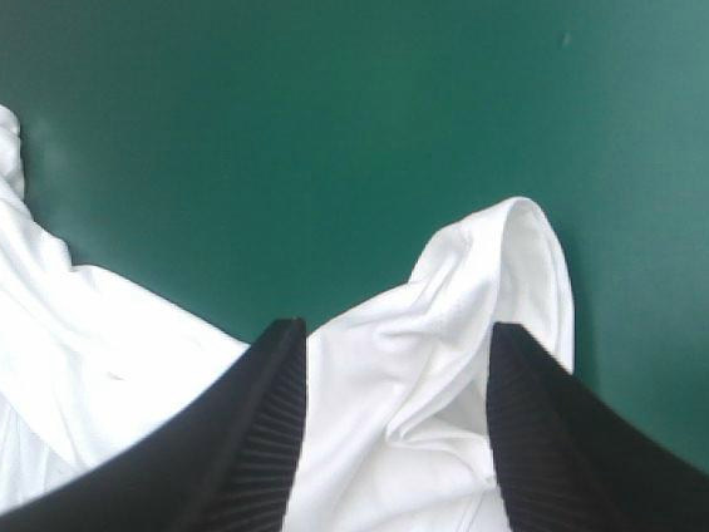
How far in front of the tool tip does the cloth at (97, 359) sit along the tool axis, ignoring sideways offset (cm)? Roughly is fine.
Answer: 24 cm
Left of the end effector or right of it, where's the cloth at (97, 359)?
Answer: left
